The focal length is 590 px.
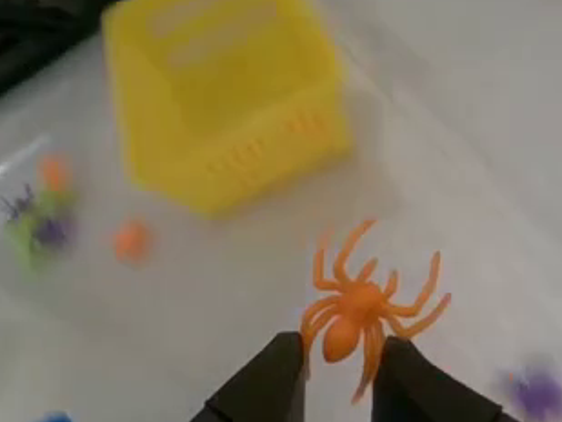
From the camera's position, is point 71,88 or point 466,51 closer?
point 466,51

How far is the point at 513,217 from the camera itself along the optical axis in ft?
0.851

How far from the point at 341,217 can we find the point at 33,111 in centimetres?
29.5

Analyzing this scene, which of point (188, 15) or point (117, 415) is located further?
point (188, 15)

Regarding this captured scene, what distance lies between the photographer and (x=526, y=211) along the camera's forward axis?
259 mm

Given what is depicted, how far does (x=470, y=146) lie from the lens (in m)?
0.289

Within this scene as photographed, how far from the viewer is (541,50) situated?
30.4 cm

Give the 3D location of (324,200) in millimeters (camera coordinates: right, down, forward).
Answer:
(23, -5, 307)

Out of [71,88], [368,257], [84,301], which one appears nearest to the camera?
[368,257]

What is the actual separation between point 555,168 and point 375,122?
0.316 feet

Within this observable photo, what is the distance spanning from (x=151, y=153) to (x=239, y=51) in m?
0.118

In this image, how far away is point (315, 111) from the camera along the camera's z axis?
0.909 ft

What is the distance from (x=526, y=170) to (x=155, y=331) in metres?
0.199

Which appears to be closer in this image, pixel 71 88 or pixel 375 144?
pixel 375 144

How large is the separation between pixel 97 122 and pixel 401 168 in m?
0.234

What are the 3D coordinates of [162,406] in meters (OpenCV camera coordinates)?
(-0.057, 0.095, 0.279)

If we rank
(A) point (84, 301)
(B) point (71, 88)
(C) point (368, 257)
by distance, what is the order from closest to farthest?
(C) point (368, 257) < (A) point (84, 301) < (B) point (71, 88)

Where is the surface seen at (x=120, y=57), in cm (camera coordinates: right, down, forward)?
(-9.1, -8.7, 34.3)

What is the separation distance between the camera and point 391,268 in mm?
270

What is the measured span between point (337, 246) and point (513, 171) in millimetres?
89

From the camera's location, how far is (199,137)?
363 millimetres

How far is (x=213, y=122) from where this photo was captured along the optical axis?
0.370 meters

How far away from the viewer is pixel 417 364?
0.088 m
